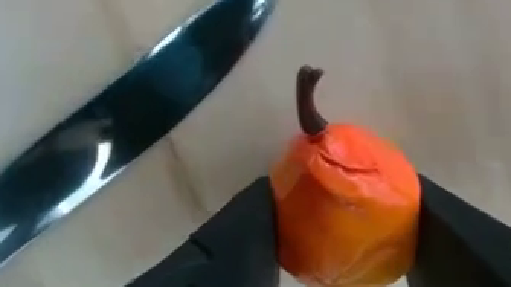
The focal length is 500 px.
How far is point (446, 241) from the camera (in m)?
0.08
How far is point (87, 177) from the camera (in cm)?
10.5
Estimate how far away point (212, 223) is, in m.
0.08
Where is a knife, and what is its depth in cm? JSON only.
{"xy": [99, 139], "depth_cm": 10.3}
